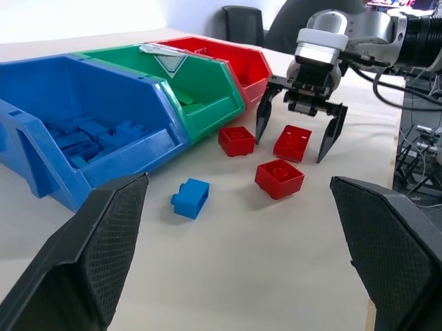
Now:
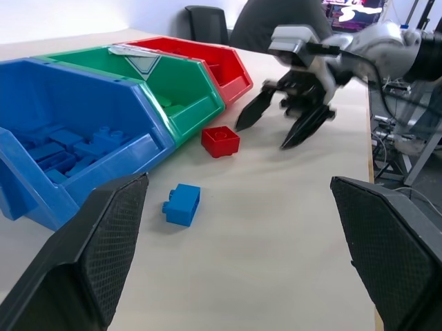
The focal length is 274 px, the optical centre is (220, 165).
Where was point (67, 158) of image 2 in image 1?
[91, 147]
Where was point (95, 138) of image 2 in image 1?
[118, 131]
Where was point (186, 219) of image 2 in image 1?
[192, 212]
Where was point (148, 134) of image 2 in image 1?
[164, 130]
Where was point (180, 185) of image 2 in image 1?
[190, 180]
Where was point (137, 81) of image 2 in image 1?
[159, 79]
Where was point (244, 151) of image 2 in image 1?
[261, 152]
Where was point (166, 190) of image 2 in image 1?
[177, 183]
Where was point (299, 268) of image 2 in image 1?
[296, 270]
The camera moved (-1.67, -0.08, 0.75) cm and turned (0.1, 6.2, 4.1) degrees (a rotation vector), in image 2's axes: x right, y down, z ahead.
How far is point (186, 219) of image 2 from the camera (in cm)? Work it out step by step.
In image 1: (192, 212)
Lens distortion: small
Corrected for the turn = (192, 212) rotated by (-0.1, -6.2, -4.1) degrees = (165, 216)
Disparity in x = 165 - 186 = -21 px
Pixels from centre = 165 - 220 = -55 px
Depth = (focal length · move right - pixels from centre · move ahead) / disparity = (274 · (-1.67) - (-55) · 0.75) / (-21) = (-457.58 - (-41.25)) / (-21) = -416.33 / (-21) = 19.8 cm
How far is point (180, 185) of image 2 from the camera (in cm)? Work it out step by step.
In image 1: (190, 180)
Lens distortion: small
Corrected for the turn = (190, 180) rotated by (-0.1, -6.2, -4.1) degrees = (161, 184)
Disparity in x = 161 - 180 = -19 px
Pixels from centre = 161 - 220 = -59 px
Depth = (focal length · move right - pixels from centre · move ahead) / disparity = (274 · (-1.67) - (-59) · 0.75) / (-19) = (-457.58 - (-44.25)) / (-19) = -413.33 / (-19) = 21.8 cm
